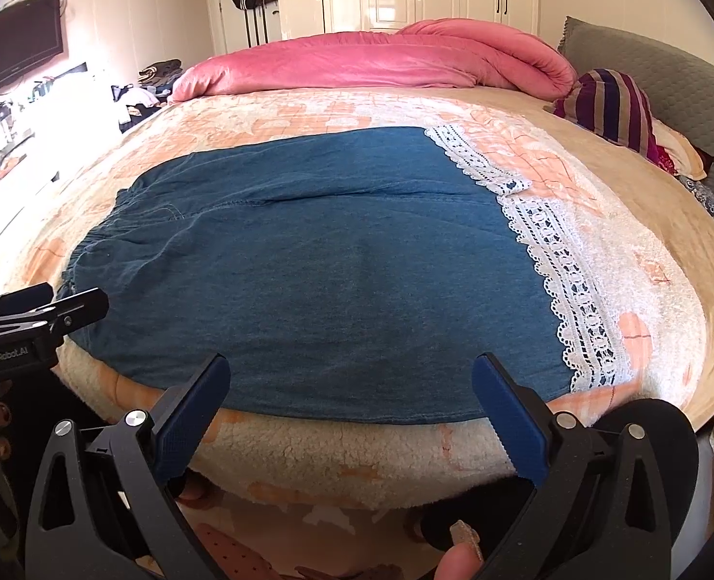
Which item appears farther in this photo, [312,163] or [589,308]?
[312,163]

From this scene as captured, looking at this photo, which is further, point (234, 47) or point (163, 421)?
point (234, 47)

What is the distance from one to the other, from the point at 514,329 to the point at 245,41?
3.778 m

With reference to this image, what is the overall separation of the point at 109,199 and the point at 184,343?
14.29 inches

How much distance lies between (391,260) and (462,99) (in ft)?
2.443

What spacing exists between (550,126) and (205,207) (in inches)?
31.66

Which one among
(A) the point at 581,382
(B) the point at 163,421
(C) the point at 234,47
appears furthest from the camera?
(C) the point at 234,47

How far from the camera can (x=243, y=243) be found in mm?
233

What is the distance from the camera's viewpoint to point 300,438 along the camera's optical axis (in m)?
0.151

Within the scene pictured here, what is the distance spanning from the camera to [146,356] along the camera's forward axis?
167 millimetres

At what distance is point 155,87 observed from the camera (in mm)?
1458

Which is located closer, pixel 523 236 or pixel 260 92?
pixel 523 236

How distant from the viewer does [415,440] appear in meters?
0.155

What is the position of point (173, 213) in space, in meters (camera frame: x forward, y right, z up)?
(0.258, -0.190, 0.078)

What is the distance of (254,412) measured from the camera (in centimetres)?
15.5

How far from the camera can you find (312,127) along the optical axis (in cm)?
44.9

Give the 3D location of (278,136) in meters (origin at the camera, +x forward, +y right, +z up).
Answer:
(0.426, -0.127, 0.250)

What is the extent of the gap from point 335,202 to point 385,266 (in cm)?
9.2

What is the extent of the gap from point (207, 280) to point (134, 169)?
0.403 metres

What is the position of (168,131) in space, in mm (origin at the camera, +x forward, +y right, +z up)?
(531, -453, 378)

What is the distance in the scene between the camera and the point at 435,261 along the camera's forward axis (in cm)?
21.4

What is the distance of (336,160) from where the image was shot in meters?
0.332

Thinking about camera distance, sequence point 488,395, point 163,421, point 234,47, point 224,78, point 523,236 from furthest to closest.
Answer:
point 234,47
point 224,78
point 523,236
point 488,395
point 163,421
